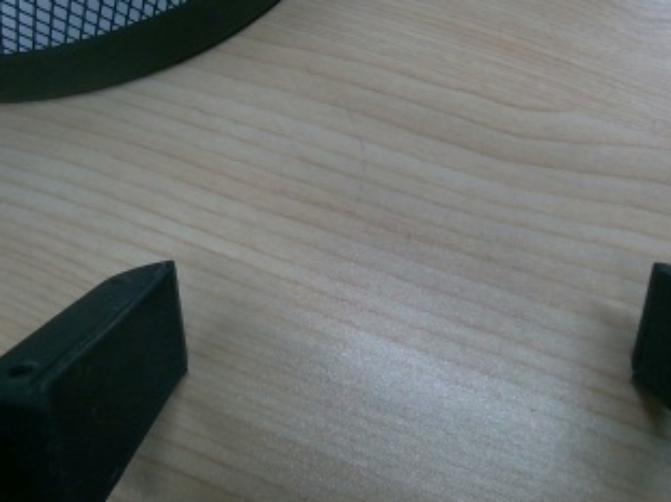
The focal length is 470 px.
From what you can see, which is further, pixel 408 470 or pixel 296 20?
pixel 296 20

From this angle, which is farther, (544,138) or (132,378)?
(544,138)

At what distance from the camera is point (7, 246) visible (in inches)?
5.23

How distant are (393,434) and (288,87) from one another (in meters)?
0.109

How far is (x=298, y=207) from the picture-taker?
132 mm

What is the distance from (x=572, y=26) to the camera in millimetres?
155

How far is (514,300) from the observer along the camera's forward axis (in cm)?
11.5

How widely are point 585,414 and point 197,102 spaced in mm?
140

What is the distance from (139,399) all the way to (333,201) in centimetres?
7.3

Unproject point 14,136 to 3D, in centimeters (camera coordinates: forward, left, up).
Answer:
(15.1, 9.9, 3.5)

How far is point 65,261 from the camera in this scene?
5.10 inches

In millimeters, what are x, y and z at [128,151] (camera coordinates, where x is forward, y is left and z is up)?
(145, 62, 30)

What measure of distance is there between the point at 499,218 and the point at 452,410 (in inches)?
2.10

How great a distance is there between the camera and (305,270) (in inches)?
4.84

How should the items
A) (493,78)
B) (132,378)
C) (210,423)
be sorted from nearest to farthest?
(132,378)
(210,423)
(493,78)

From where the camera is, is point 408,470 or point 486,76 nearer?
point 408,470

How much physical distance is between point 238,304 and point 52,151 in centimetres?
8.0

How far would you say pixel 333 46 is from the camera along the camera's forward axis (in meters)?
0.159

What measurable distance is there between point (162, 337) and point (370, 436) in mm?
49

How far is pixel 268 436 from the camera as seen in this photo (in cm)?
10.4

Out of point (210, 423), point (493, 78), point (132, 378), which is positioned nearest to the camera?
point (132, 378)

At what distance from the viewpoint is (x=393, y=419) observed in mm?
104

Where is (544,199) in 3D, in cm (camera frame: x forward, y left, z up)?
(12.7, -5.9, 1.5)
